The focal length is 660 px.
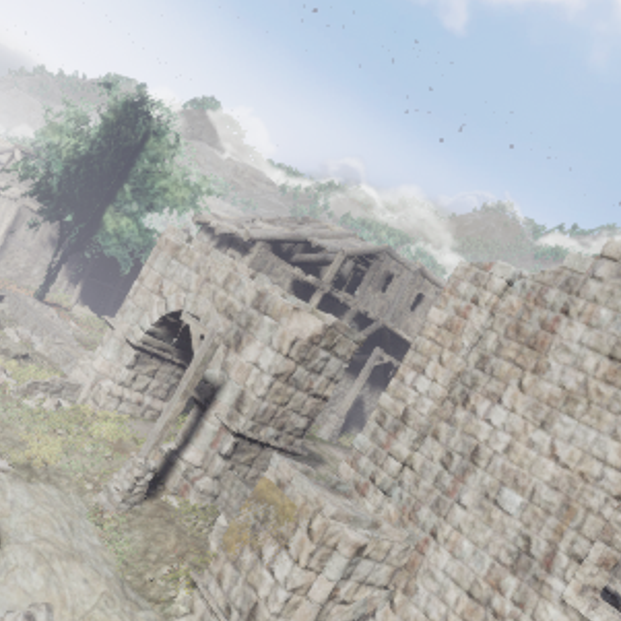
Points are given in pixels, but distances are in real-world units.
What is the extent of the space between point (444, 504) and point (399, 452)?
1395 mm

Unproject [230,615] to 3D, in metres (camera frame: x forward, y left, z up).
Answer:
(11.89, 1.52, -5.76)

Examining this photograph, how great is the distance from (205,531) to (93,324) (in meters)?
23.1

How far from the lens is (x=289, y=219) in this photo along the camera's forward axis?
3632 cm

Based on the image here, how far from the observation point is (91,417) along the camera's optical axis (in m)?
20.0

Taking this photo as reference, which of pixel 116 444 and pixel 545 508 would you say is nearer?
pixel 545 508

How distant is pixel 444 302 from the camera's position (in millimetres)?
14518

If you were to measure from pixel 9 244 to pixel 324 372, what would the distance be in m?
30.9

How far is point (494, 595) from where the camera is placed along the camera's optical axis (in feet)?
38.3

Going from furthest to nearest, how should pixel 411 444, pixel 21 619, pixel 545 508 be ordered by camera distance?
1. pixel 411 444
2. pixel 545 508
3. pixel 21 619

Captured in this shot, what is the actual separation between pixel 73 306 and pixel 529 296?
34.9 meters

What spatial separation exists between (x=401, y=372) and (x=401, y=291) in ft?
50.7

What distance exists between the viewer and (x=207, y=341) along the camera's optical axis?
15.6m

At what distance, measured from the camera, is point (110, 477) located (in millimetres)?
16454

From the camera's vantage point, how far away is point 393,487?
13.7 meters

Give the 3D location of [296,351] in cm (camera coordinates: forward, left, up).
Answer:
(1710, 41, -113)

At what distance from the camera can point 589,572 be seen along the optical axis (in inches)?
430

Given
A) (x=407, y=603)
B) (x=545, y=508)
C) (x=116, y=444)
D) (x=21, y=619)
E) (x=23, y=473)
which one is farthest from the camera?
(x=116, y=444)

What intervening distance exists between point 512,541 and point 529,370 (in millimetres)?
3263

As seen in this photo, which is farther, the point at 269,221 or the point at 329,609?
the point at 269,221

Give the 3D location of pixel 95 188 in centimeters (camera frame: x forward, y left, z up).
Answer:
(3618, 1181, 653)

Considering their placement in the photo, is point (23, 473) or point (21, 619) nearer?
point (21, 619)

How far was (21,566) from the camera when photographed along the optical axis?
1189 cm
